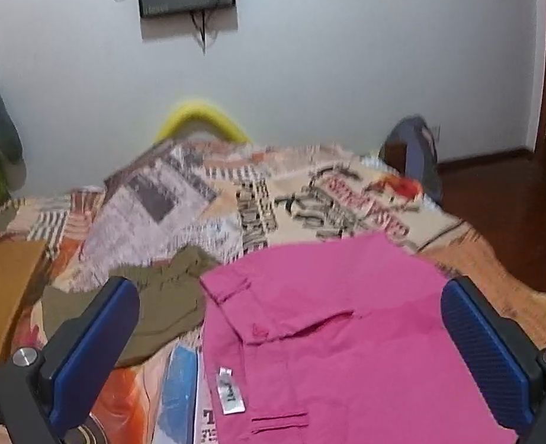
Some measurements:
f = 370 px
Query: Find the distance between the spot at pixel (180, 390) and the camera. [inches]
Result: 13
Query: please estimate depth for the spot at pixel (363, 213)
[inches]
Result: 26
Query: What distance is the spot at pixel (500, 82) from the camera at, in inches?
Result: 69
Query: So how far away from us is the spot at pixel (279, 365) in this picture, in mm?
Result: 346
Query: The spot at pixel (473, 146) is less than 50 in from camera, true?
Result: no
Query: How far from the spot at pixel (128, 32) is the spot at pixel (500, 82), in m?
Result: 2.06
